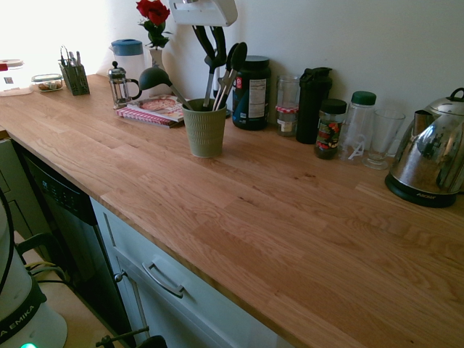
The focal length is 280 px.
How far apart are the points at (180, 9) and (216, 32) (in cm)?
10.4
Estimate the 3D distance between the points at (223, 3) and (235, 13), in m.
0.037
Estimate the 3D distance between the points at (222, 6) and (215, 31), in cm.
8.9
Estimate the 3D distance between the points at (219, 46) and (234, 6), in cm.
11.5
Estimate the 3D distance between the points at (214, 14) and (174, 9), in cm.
14.1
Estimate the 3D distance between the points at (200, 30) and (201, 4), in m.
0.078
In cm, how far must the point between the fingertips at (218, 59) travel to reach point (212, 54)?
1.9
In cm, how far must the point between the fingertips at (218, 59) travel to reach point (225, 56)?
2.2
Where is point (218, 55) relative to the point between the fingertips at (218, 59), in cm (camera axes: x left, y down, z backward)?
-0.1, 0.2, 2.8
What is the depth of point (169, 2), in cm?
69.9
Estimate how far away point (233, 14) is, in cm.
62.0
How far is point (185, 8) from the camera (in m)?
0.681
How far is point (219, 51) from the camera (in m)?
0.724
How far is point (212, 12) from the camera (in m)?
0.630
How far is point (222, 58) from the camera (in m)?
0.744
